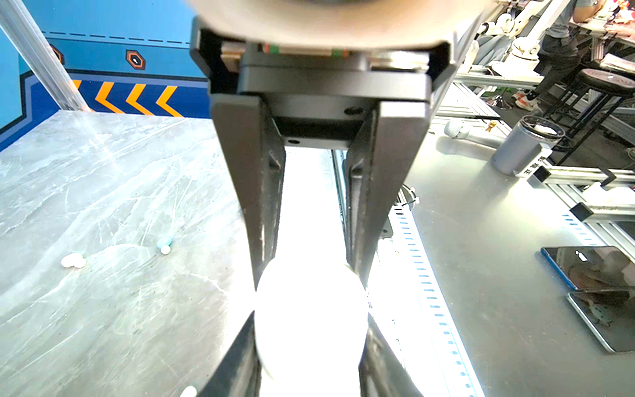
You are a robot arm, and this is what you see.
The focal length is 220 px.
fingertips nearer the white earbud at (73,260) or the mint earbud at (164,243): The mint earbud
